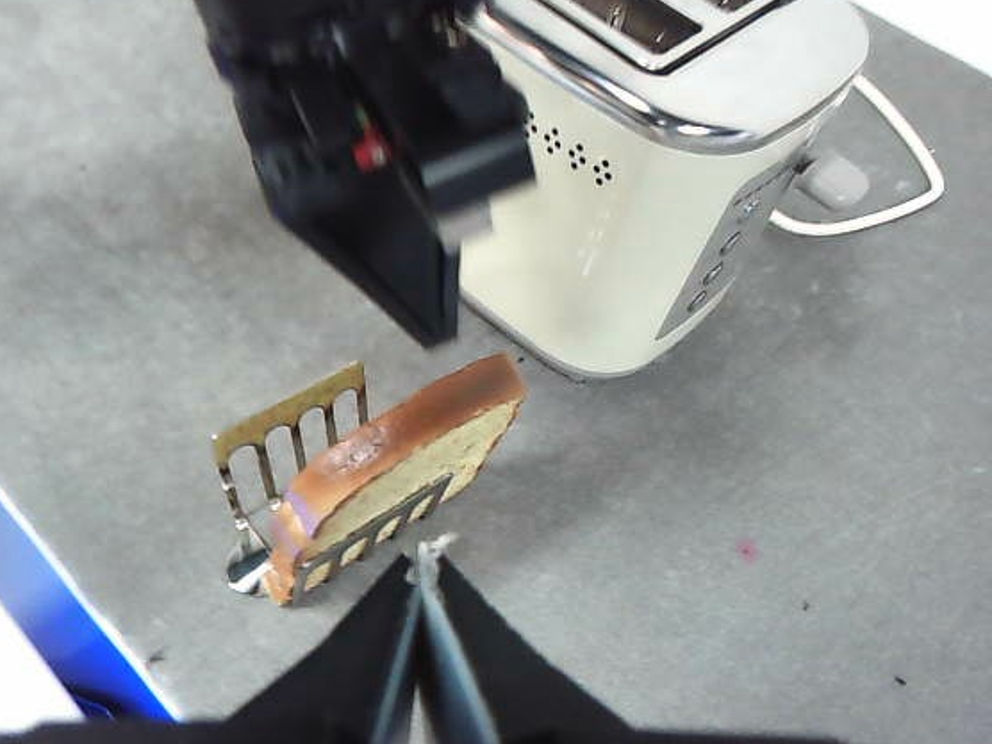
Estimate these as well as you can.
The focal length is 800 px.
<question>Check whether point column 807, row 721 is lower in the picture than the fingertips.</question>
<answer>Yes.</answer>
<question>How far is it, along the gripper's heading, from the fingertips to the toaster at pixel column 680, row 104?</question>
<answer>Approx. 22.1 cm.</answer>
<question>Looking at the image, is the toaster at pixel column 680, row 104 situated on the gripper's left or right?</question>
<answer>Right.</answer>
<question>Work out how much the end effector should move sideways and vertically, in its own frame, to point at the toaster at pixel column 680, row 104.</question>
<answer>Right 9.6 cm, then up 7.2 cm.</answer>
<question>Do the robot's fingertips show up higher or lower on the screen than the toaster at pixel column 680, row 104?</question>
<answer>Lower.</answer>
